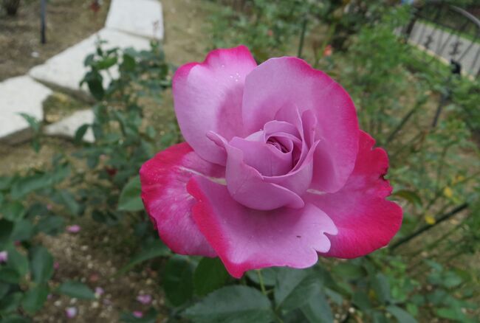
A gripper closing on the rose blossom at x=266, y=167 needs an opening of about 10.4 centimeters.
The image puts the rose blossom at x=266, y=167 at a depth of 26.0 centimeters.
Ranking the green stem at x=429, y=226 and the green leaf at x=146, y=255 by depth, the farther comes out as the green stem.
